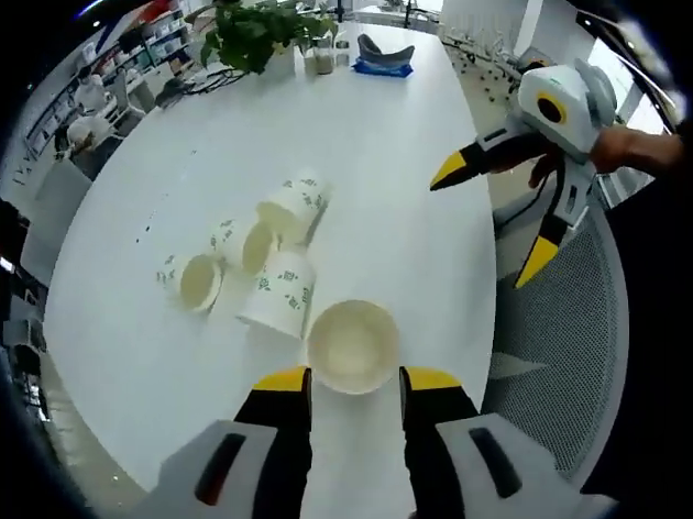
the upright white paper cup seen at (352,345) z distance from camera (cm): 18.2
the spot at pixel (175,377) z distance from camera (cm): 22.8
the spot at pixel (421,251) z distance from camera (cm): 30.2
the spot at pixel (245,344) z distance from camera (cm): 25.4
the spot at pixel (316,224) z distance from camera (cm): 31.8
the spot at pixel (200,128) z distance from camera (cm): 44.1
